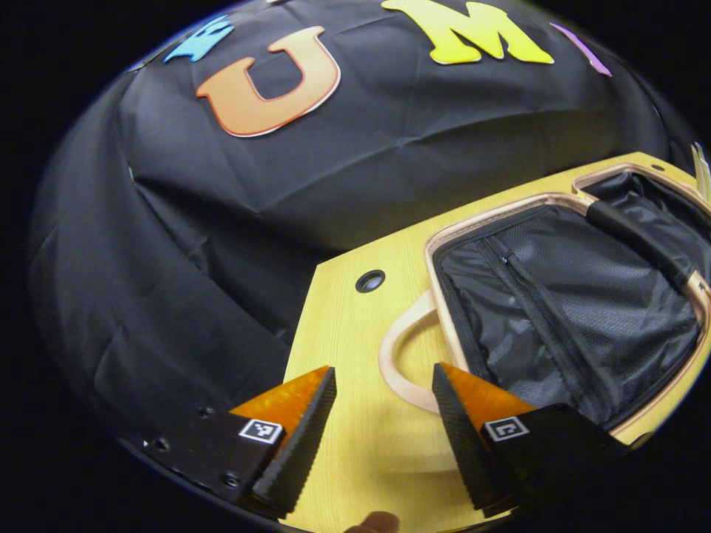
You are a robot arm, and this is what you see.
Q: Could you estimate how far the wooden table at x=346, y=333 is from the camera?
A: approx. 29.0 centimetres
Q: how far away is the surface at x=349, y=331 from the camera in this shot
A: approx. 29.0 centimetres
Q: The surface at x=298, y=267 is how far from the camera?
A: approx. 50.7 centimetres
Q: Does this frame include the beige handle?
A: yes
